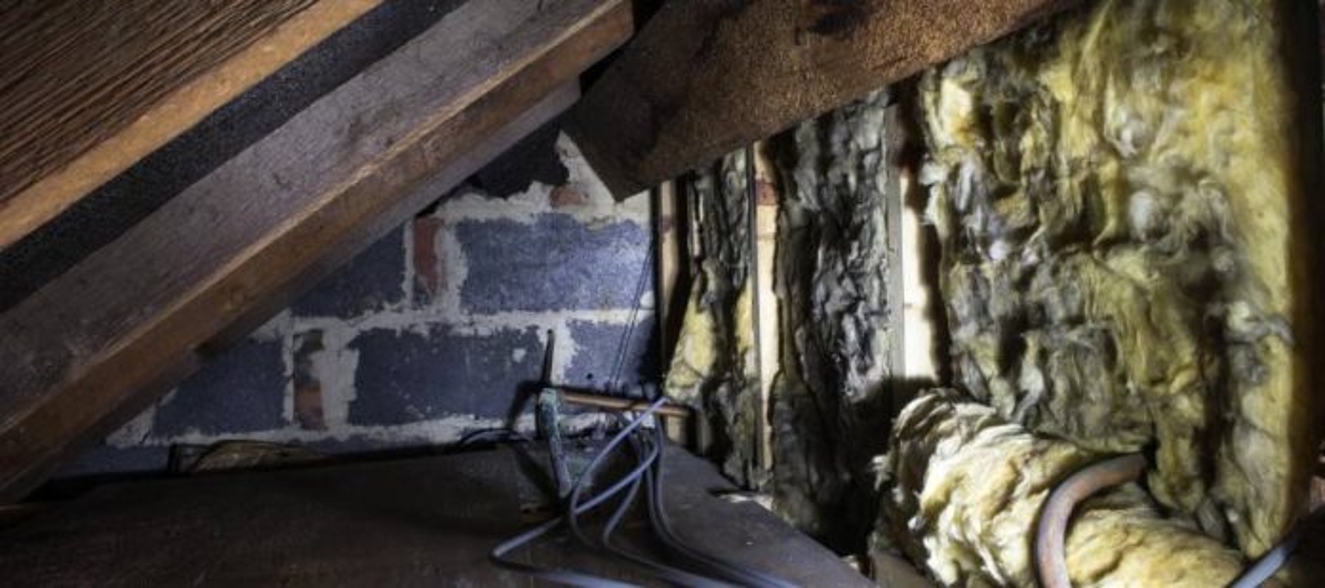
Could you estimate how far the insulation batt at (830, 320) is from the camera? Roughly is fine. Write numbers in words. One hundred thirty-nine centimetres.
Depth check: which is nearer the camera, the surface at (1091, 292) or the brick at (440, 373)? The surface at (1091, 292).
depth of the surface at (136, 225)
Roughly is fine. Write numbers in words. One hundred eight centimetres.
Camera-to-surface at (484, 352) range? Roughly is fine. Write numbers in words. Two hundred seven centimetres.
Can you tell how far the surface at (935, 101) is from the camera? Roughly is fine. Write numbers in words. One hundred eight centimetres.
